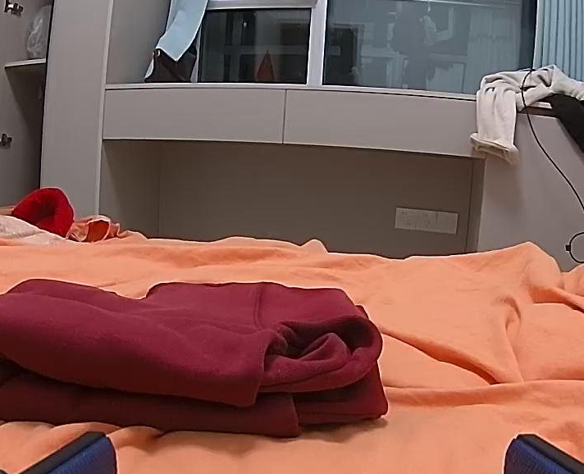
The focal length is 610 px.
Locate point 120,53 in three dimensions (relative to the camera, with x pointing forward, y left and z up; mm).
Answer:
(2294, 681, 737)

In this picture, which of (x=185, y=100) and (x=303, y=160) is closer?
(x=185, y=100)

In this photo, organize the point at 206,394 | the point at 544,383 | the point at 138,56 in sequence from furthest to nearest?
the point at 138,56, the point at 544,383, the point at 206,394

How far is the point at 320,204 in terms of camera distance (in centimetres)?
258.6

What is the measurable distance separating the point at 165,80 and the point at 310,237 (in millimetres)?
894

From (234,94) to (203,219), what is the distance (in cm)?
76.3

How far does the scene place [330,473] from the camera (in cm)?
24.6

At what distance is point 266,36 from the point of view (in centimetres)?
284.0

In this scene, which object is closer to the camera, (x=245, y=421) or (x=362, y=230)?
(x=245, y=421)

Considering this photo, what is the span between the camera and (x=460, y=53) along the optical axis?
2.752 meters

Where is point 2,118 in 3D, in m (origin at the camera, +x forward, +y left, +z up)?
(2.406, 1.246, 0.534)

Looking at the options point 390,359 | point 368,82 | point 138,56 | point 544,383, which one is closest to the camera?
point 544,383

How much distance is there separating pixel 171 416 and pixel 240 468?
5.0 centimetres

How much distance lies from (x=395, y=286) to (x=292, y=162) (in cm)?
194.8

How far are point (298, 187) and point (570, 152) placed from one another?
3.828 ft

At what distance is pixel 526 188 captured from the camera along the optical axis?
6.118ft

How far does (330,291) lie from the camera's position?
0.463 m

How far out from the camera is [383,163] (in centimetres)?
250.9

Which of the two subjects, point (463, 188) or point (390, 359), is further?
point (463, 188)

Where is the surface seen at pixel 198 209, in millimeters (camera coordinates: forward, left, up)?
(2709, 414, 125)

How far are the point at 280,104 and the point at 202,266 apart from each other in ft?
4.523

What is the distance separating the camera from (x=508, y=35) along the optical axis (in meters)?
2.700

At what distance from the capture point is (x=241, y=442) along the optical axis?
27.4 centimetres
